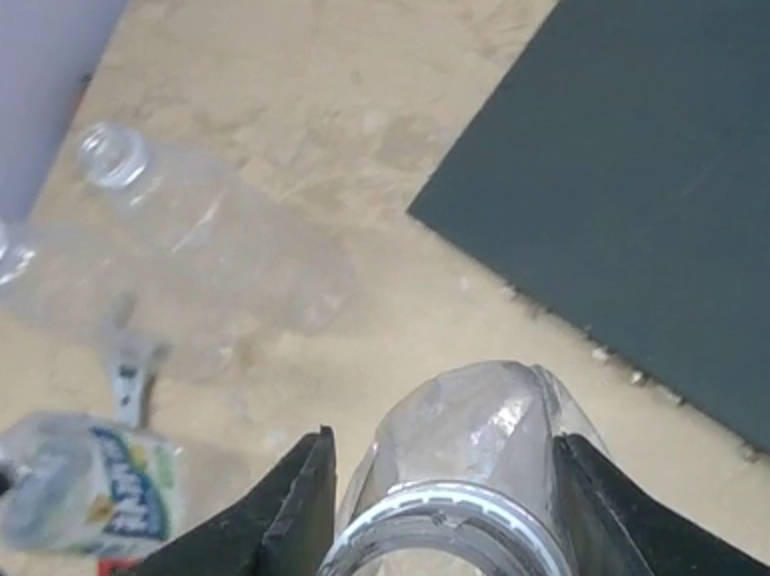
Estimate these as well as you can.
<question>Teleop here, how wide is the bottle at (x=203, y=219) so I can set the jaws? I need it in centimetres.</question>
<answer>5.8</answer>
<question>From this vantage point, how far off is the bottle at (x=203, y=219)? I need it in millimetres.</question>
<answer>463</answer>
